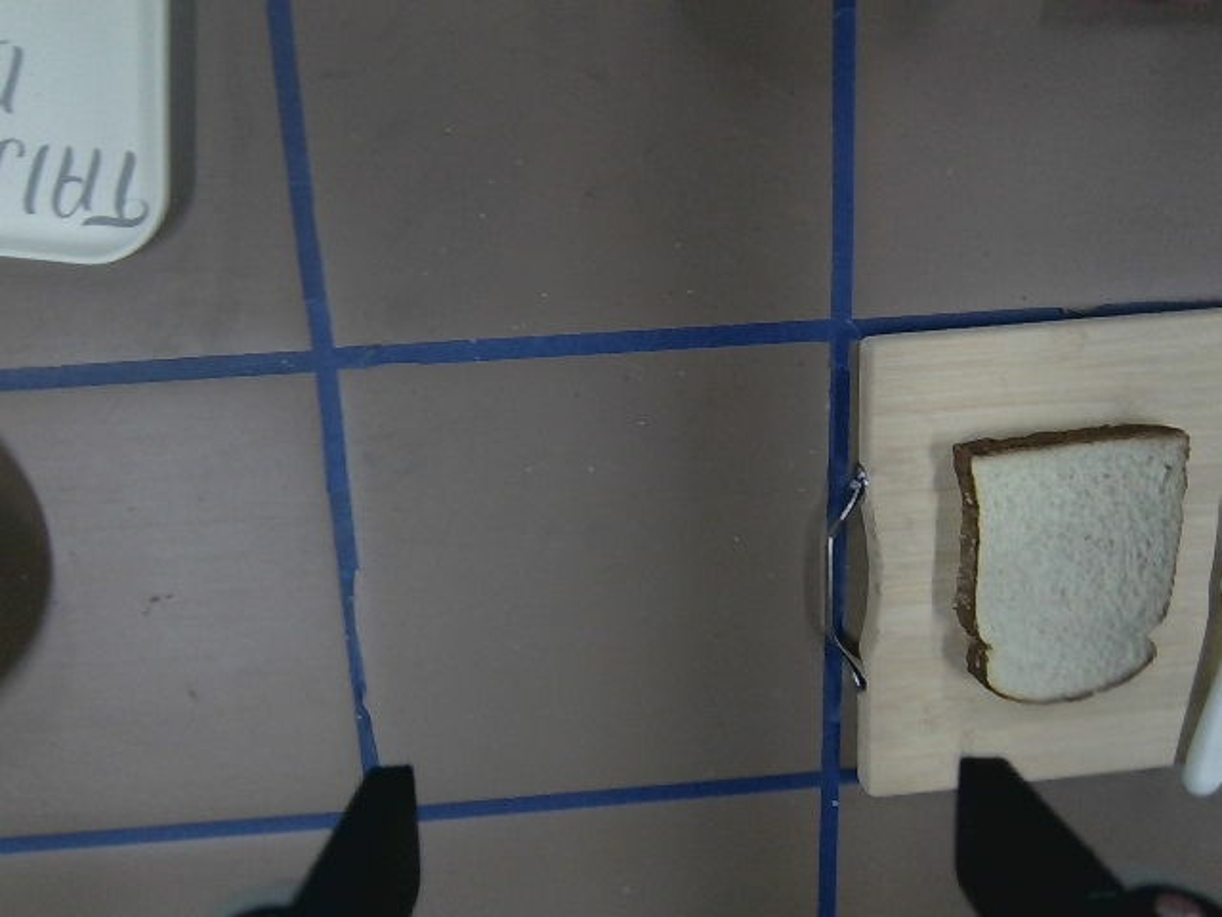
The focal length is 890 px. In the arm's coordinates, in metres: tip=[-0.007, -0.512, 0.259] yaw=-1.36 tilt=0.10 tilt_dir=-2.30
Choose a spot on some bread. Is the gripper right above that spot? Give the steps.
Bread: pixel (1075, 511)
Where the gripper would land: (606, 472)
Error right in the picture ~ 0.217 m
Error up in the picture ~ -0.021 m
Picture right, in the arm's axes = (cos(yaw), sin(yaw)) = (cos(-1.36), sin(-1.36)) = (0.209, -0.978)
Picture up, in the arm's axes = (-sin(yaw), cos(yaw)) = (0.978, 0.209)
Move = error right * picture right + error up * picture up = 0.217 * (0.209, -0.978) + (-0.021) * (0.978, 0.209) = (0.025, -0.217) m
Target = tip + move = (-0.007, -0.512) + (0.025, -0.217) = (0.018, -0.729) m
Length of the move = sqrt(0.025**2 + (-0.217)**2) = 0.218 m
Lined up (within 0.02 m)? 0.218 >= 0.02, so no
